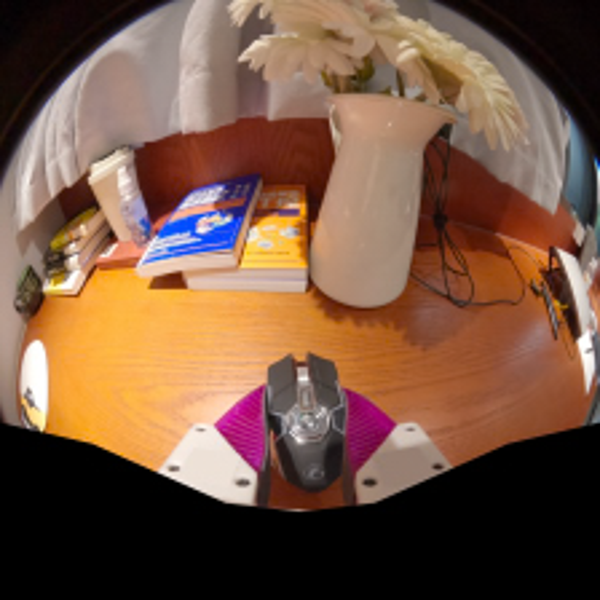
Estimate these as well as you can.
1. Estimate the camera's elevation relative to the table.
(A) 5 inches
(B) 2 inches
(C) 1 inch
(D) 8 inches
(D)
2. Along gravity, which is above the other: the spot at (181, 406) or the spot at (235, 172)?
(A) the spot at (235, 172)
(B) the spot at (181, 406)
(A)
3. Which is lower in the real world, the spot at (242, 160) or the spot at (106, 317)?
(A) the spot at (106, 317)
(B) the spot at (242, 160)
(A)
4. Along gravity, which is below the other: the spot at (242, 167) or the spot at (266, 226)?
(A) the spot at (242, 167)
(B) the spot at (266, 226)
(B)
